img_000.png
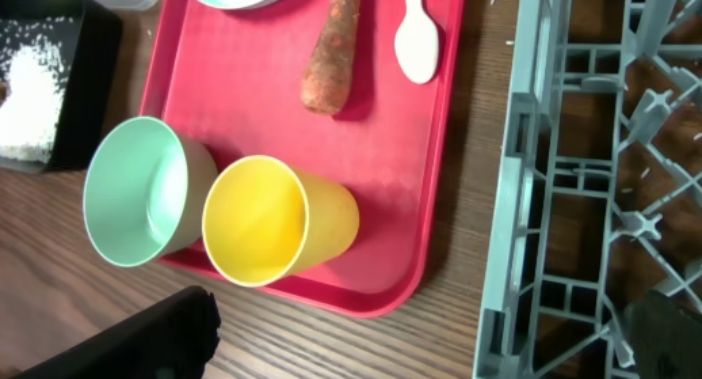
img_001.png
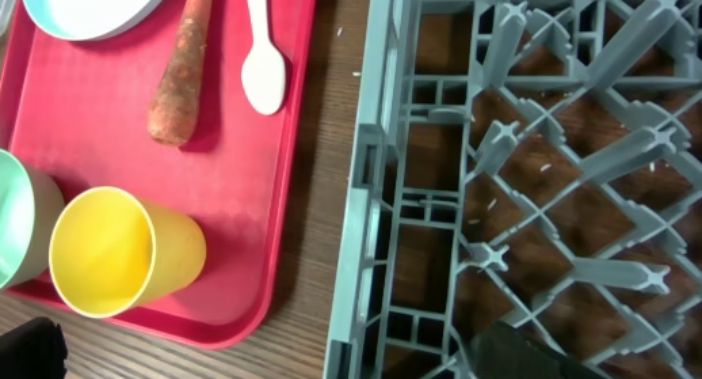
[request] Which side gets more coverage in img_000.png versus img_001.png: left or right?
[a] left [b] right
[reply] a
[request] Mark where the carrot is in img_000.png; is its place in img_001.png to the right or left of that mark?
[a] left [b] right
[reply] a
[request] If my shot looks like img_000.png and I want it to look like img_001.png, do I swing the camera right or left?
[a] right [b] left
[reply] a
